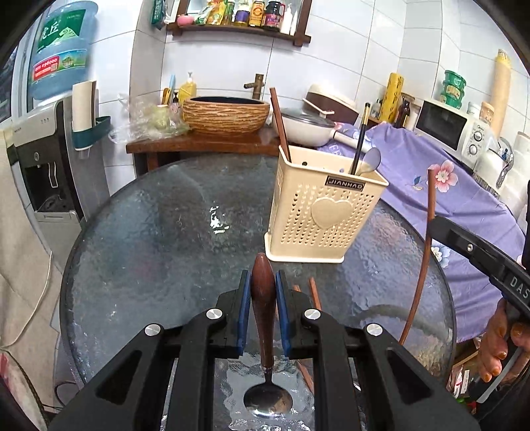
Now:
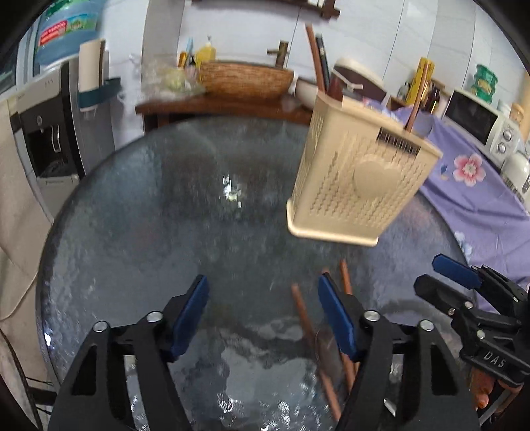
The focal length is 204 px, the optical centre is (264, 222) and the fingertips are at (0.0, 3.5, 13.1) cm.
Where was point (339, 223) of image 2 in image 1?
[307, 247]
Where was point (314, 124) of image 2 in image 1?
[278, 174]
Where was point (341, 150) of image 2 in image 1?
[299, 194]
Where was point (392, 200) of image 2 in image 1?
[348, 226]
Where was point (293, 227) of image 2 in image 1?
[270, 254]
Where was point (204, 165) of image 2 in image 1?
[193, 204]
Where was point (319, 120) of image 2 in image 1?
[281, 172]
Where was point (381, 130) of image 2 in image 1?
[328, 177]
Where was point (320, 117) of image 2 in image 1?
[281, 170]
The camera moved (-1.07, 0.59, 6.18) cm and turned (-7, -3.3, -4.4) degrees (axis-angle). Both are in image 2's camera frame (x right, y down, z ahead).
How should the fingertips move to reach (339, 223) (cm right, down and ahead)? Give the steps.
Same point in image 1: (307, 247)
Lens distortion: too large to triangulate
Depth by eye ≈ 22.8 cm
Right of the camera ≈ 8.8 cm
Down from the camera ≈ 0.0 cm
From the fingertips = (right, down, depth) - fingertips = (8.8, 0.0, 22.8) - (0.0, 3.5, 13.1) = (8.8, -3.5, 9.7) cm
If I closed now, would that point be between the fingertips? no
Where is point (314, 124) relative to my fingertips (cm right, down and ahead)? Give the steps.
Same point in image 1: (278, 174)
Lens distortion: too large to triangulate
Depth by eye ≈ 17.7 cm
Right of the camera ≈ 4.8 cm
Down from the camera ≈ -9.5 cm
From the fingertips = (right, down, depth) - fingertips = (4.8, -9.5, 17.7) - (0.0, 3.5, 13.1) = (4.8, -13.0, 4.6) cm
If I closed now, would that point be between the fingertips? no
